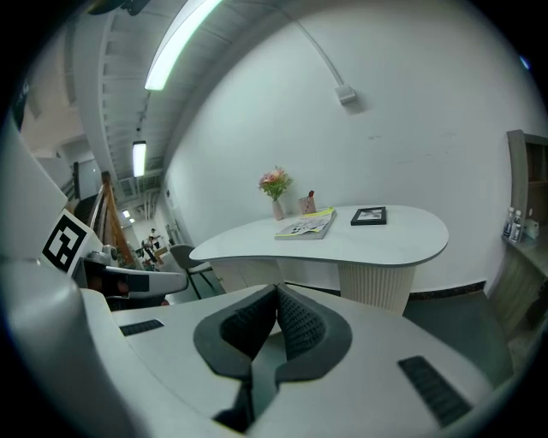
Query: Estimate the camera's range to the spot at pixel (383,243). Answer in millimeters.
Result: 260 millimeters
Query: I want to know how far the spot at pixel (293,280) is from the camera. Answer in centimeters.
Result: 118.1 centimeters
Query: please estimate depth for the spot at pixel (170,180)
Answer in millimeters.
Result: 2279 millimeters
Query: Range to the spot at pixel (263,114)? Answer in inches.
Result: 31.0 inches
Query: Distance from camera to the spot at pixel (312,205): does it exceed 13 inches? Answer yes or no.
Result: yes
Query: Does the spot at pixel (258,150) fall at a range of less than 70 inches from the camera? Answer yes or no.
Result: yes
